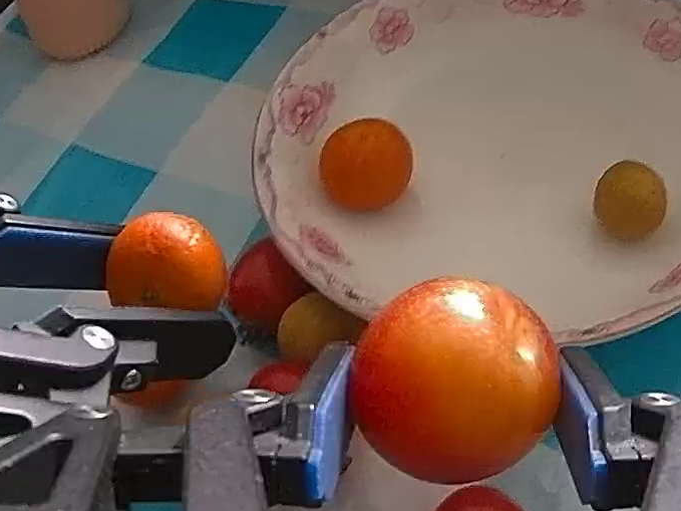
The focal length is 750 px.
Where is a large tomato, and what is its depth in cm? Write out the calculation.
Pixel: (454, 379)
Edge pixels: (380, 455), (528, 307)
Size in the image = √((528 − 380)² + (455 − 307)²) = 209 px
Real size ≈ 3.6 cm
Distance = focal length × real size ÷ size in the image = 750 × 3.6 ÷ 209 = 12.9 cm
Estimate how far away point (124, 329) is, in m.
0.147
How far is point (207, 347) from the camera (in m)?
0.168
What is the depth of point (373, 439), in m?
0.124
